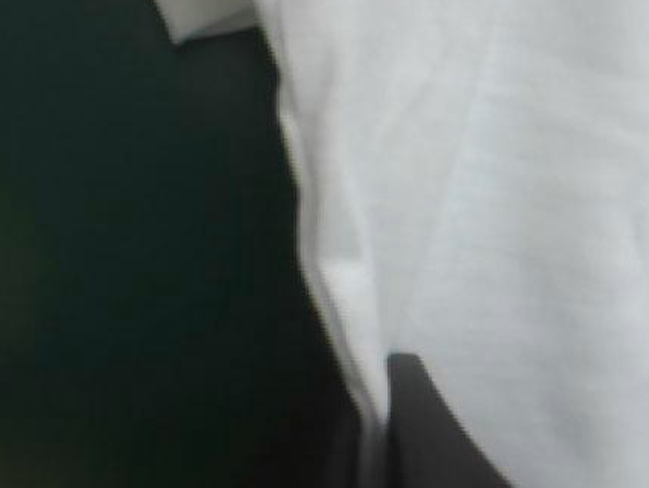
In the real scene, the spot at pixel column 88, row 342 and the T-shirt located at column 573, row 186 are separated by 0.084 m, point to point.
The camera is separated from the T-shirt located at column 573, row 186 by 0.128 m.
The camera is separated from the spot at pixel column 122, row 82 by 0.115 m.
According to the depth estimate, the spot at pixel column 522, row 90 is 0.126 m from the camera.
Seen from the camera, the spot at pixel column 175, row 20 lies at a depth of 0.115 m.
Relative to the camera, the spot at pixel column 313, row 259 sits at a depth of 0.122 m.
